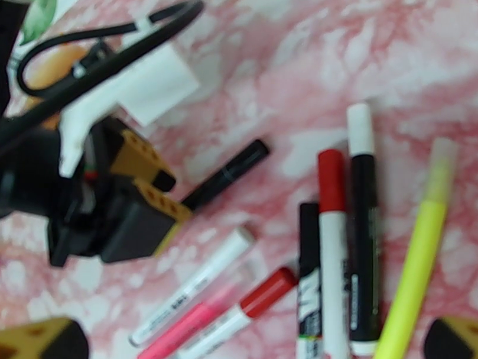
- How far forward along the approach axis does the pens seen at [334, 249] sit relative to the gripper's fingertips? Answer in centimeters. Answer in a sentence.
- Along the tool axis, the pens seen at [334, 249] sits beyond the tool tip by 10.8 cm.
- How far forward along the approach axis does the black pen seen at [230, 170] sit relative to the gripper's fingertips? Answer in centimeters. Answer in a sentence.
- Along the tool axis, the black pen seen at [230, 170] sits beyond the tool tip by 18.3 cm.
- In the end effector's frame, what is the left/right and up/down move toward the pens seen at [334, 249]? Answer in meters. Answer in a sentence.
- The alignment correction needed for the pens seen at [334, 249] in the end effector's frame is 0.041 m to the right and 0.059 m down.
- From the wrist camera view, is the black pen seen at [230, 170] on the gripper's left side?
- Yes.
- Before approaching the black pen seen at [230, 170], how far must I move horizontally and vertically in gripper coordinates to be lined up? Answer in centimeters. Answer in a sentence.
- Aligning the claw with the black pen seen at [230, 170] in the gripper's frame takes 2.0 cm to the left and 5.0 cm down.
